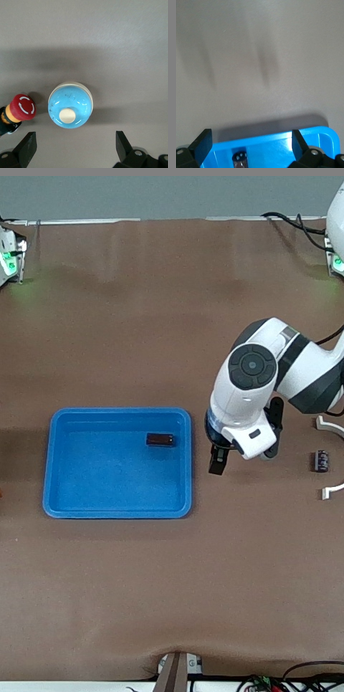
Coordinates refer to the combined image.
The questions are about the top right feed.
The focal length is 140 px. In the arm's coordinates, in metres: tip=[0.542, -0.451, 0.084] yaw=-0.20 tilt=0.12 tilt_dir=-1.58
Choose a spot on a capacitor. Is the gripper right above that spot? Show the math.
Capacitor: at (240, 159)
Spot straight below the gripper: (253, 108)
Error right in the image ≈ -0.028 m
Error up in the image ≈ -0.092 m
Image right, in the arm's axes = (cos(yaw), sin(yaw)) = (cos(-0.20), sin(-0.20)) = (0.980, -0.199)
Image up, in the arm's axes = (-sin(yaw), cos(yaw)) = (0.199, 0.980)
Move = error right · image right + error up · image up = -0.028 · (0.980, -0.199) + (-0.092) · (0.199, 0.980) = (-0.046, -0.085) m
Goal = tip + move = (0.542, -0.451) + (-0.046, -0.085) = (0.496, -0.536) m
Distance to move = √((-0.046)² + (-0.085)²) = 0.097 m
Lined up (within 0.02 m)? 0.097 ≥ 0.02, so no
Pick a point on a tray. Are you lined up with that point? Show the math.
Tray: at (315, 140)
Spot straight below the gripper: (253, 108)
Error right in the image ≈ 0.121 m
Error up in the image ≈ -0.071 m
Image right, in the arm's axes = (cos(yaw), sin(yaw)) = (cos(-0.20), sin(-0.20)) = (0.980, -0.199)
Image up, in the arm's axes = (-sin(yaw), cos(yaw)) = (0.199, 0.980)
Move = error right · image right + error up · image up = 0.121 · (0.980, -0.199) + (-0.071) · (0.199, 0.980) = (0.104, -0.094) m
Goal = tip + move = (0.542, -0.451) + (0.104, -0.094) = (0.646, -0.545) m
Distance to move = √(0.104² + (-0.094)²) = 0.140 m
Lined up (within 0.02 m)? 0.140 ≥ 0.02, so no
